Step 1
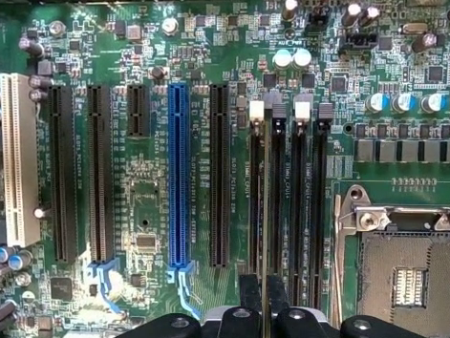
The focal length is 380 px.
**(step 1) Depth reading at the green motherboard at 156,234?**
19.5cm.

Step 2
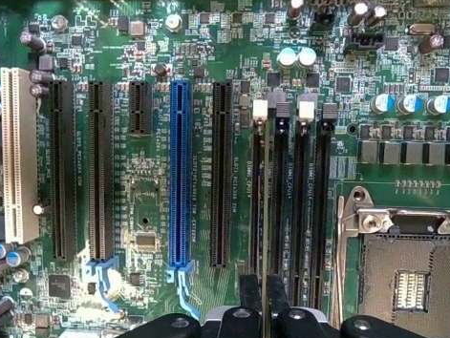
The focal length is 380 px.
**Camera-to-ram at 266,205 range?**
18.3cm.

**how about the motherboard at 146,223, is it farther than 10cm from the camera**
Yes.

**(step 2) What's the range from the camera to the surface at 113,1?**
18.7cm.

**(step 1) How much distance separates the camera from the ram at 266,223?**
18.8cm.

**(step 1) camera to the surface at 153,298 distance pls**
19.8cm.

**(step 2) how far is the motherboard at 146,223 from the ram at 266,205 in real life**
6.2cm.

